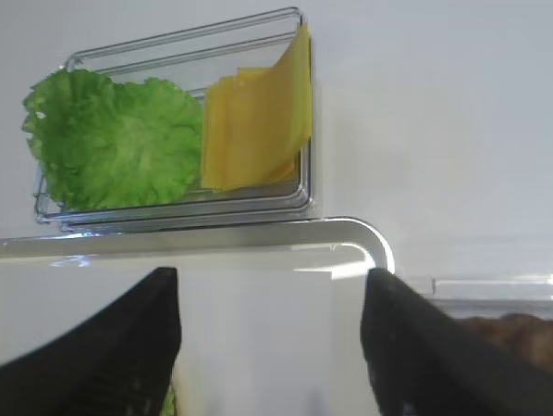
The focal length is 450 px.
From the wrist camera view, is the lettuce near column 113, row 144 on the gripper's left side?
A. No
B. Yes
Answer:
B
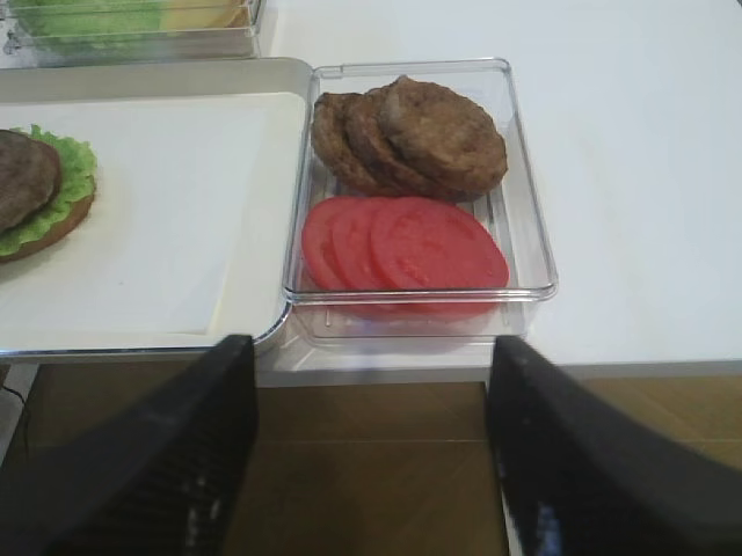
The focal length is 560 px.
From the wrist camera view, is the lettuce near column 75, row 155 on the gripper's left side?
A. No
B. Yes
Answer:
B
